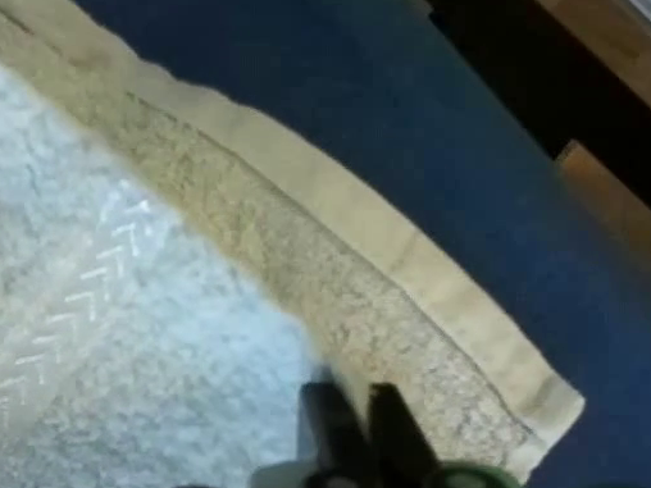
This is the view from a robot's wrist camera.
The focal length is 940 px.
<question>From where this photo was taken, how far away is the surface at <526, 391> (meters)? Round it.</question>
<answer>about 0.23 m</answer>
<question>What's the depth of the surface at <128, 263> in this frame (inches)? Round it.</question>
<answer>about 7 in</answer>
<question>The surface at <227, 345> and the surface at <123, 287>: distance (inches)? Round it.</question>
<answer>about 1 in</answer>
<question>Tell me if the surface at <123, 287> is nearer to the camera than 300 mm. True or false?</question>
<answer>true</answer>
